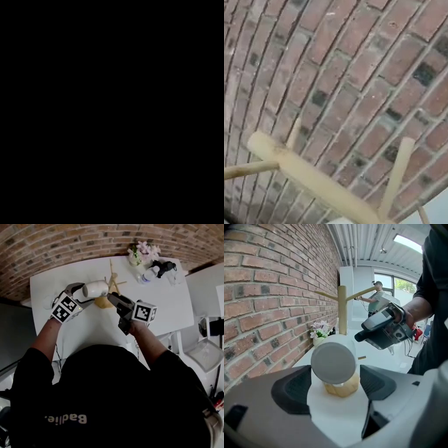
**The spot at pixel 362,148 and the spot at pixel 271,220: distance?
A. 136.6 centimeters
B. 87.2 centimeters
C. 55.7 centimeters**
C

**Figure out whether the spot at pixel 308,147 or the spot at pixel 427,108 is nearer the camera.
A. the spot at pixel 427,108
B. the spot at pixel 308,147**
A

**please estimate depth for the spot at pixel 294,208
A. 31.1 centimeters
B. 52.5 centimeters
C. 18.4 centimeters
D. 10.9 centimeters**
B

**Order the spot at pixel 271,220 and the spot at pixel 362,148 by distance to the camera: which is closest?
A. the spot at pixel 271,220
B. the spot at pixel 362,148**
B

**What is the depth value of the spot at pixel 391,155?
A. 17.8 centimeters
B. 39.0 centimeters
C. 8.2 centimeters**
B

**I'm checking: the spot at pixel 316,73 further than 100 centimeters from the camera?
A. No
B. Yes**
A

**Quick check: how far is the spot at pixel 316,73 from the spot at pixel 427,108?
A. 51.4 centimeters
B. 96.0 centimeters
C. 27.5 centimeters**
C

